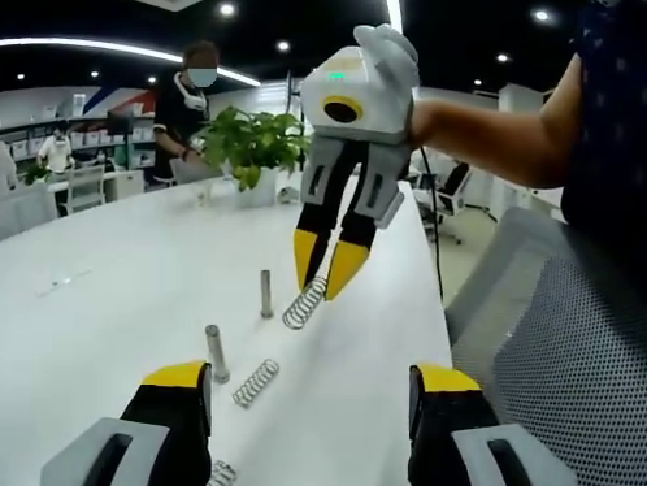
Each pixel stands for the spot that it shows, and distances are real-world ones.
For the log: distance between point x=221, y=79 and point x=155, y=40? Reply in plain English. The estimated distance from point x=155, y=40 to point x=221, y=79 is 2151 mm.
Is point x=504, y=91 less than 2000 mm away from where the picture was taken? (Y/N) N
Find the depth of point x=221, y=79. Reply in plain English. The distance from the camera to point x=221, y=79 comes out to 4724 mm.
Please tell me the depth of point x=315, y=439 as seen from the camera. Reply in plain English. Point x=315, y=439 appears at a camera distance of 166 mm.
